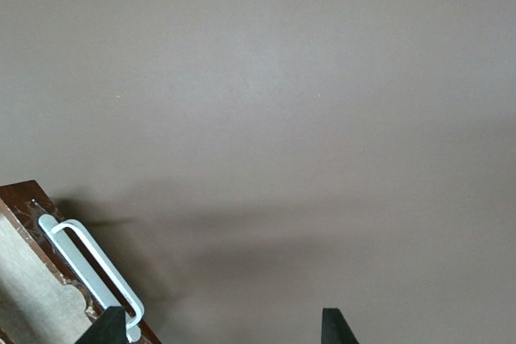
Q1. Is the target, the drawer seen at (21, 279), left or right of where the fingers are?
A1. Left.

Q2. Quick check: fingertips to the drawer seen at (21, 279), along the approach axis, how far? Roughly is fine.
A2. About 0.28 meters.

